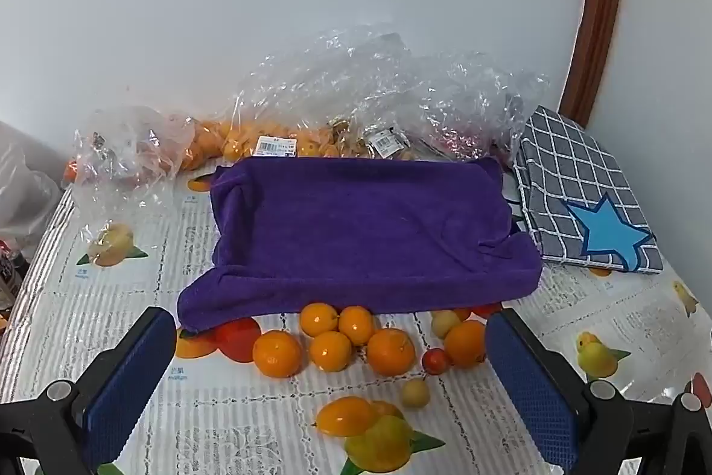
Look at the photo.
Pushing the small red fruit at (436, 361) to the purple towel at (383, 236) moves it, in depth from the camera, farther
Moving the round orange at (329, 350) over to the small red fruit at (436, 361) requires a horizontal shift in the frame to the right.
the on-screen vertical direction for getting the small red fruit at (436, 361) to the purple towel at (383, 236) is up
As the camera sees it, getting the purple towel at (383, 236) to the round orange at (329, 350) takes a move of 6.1 centimeters left, 8.0 centimeters down and 14.3 centimeters back.
